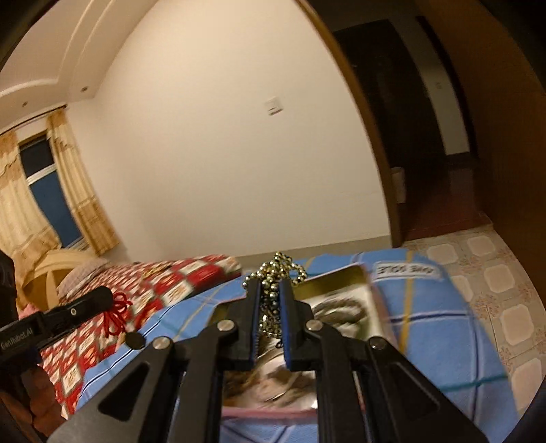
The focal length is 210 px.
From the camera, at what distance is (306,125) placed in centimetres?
104.1

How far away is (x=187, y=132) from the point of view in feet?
4.397

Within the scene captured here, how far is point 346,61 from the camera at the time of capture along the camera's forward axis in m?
0.754

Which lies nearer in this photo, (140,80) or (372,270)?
(372,270)

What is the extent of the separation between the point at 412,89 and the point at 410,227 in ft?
6.069

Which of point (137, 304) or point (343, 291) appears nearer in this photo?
point (343, 291)

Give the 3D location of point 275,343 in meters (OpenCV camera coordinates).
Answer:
(0.010, 0.129, 0.220)

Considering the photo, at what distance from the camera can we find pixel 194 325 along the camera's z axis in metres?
0.306

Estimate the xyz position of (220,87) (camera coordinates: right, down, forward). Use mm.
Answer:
(-297, -937, 1084)

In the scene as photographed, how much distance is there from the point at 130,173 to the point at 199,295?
2057mm

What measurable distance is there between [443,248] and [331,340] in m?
1.351

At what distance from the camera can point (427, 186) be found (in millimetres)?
1683

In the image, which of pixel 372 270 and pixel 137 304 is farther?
pixel 137 304

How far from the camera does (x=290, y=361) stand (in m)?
0.065

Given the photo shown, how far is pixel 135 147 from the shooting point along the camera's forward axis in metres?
1.594

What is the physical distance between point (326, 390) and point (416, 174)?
9.250ft

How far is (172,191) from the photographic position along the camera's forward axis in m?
1.675

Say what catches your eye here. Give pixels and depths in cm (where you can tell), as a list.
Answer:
- open tin (336, 283): 23.3 cm
- bunched gold bead chain (276, 269)
